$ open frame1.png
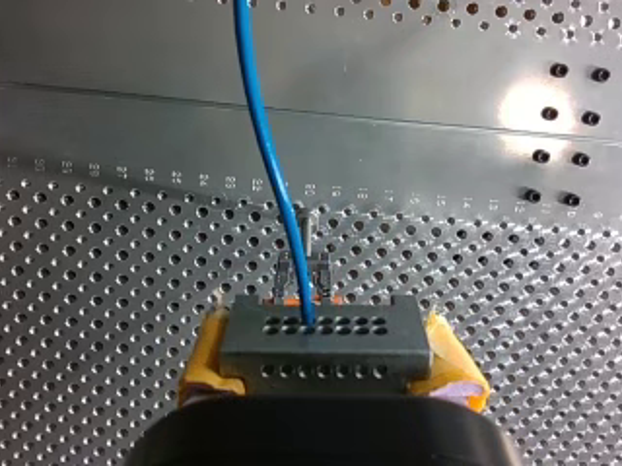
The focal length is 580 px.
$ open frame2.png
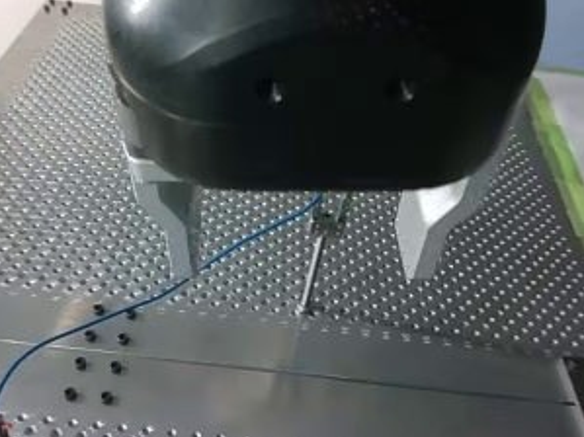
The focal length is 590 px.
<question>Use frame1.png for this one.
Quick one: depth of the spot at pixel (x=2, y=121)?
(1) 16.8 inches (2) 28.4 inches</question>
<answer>1</answer>
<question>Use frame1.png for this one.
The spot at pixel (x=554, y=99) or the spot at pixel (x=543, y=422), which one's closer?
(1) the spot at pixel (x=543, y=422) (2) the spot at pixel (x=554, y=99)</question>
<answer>2</answer>
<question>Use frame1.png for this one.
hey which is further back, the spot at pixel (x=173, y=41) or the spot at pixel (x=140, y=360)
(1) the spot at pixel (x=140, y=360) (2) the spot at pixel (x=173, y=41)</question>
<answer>1</answer>
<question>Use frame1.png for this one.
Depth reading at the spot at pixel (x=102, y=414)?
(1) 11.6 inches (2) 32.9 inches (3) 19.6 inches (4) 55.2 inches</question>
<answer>3</answer>
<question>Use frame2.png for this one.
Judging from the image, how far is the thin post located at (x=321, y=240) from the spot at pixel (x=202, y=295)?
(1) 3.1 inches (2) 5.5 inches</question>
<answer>2</answer>
